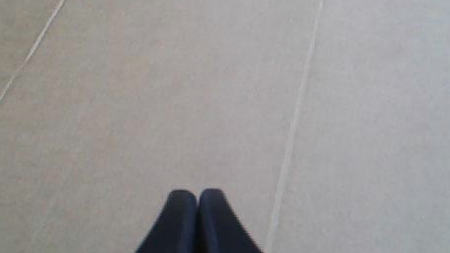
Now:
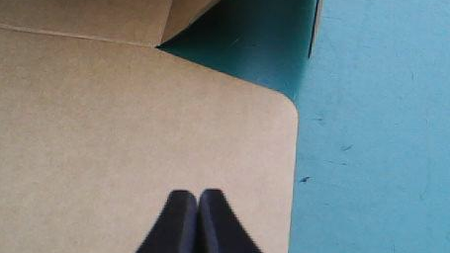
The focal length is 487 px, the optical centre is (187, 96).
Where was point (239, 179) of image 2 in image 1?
out of view
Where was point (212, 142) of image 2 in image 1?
out of view
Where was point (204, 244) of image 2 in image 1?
on the gripper
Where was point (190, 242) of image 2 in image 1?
on the gripper
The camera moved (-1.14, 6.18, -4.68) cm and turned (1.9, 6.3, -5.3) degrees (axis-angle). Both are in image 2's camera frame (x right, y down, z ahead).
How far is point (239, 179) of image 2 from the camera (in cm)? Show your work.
Same point in image 1: out of view, so can't triangulate
Depth by eye ≈ 27.1 cm
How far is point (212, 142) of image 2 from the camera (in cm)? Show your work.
Same point in image 1: out of view, so can't triangulate
Depth by eye ≈ 28.5 cm
